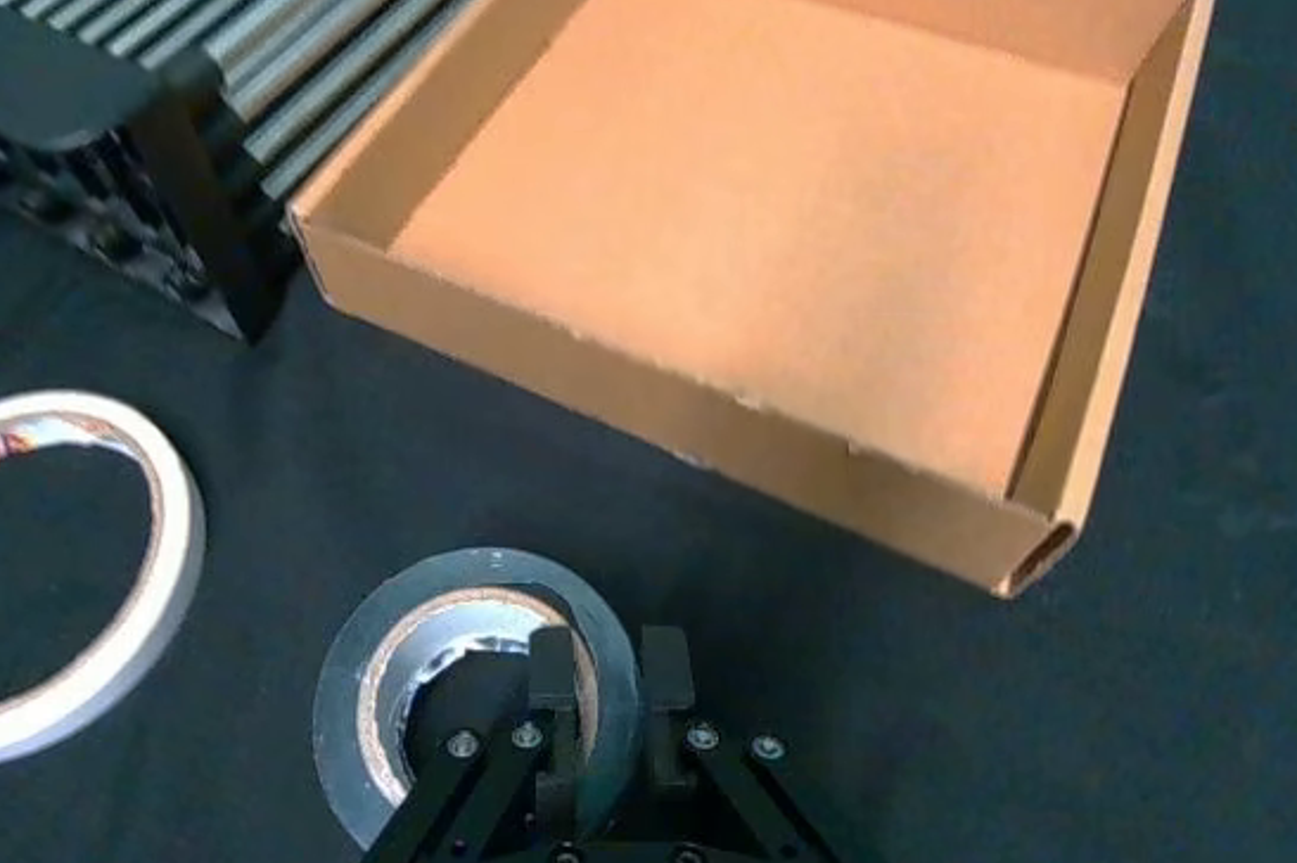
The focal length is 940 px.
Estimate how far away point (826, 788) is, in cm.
19.6
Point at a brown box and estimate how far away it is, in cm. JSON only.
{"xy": [776, 174], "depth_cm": 29.4}
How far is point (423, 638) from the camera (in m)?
0.189
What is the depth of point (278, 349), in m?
0.268
